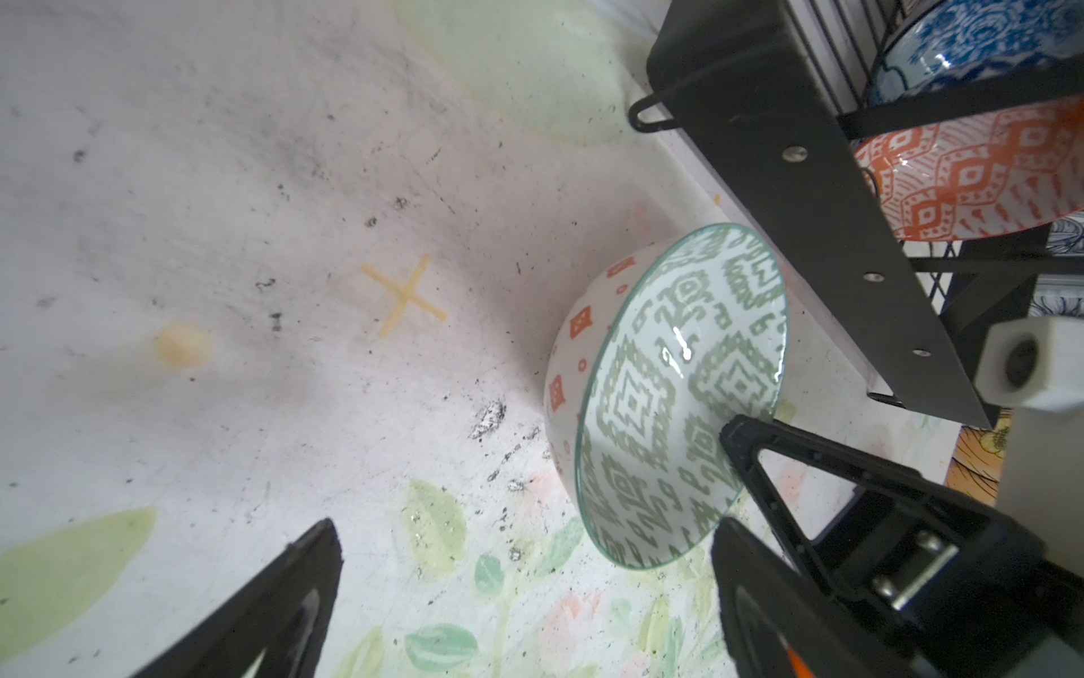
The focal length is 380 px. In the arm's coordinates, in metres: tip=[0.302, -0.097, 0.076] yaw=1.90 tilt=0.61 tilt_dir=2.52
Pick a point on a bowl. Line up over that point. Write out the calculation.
Bowl: pixel (674, 399)
Going straight down, the gripper lands at: (442, 444)
Offset right in the picture: about 0.110 m
Offset up in the picture: about 0.006 m
Picture right, in the arm's axes = (cos(yaw), sin(yaw)) = (cos(1.90), sin(1.90)) = (-0.323, 0.946)
Picture up, in the arm's axes = (-sin(yaw), cos(yaw)) = (-0.946, -0.323)
Move = offset right * picture right + offset up * picture up = 0.110 * (-0.323, 0.946) + 0.006 * (-0.946, -0.323) = (-0.041, 0.102) m
Goal = tip + move = (0.302, -0.097) + (-0.041, 0.102) = (0.261, 0.005) m
Length of the move = sqrt((-0.041)^2 + 0.102^2) = 0.110 m
Lined up before moving (within 0.02 m)? 0.110 >= 0.02, so no
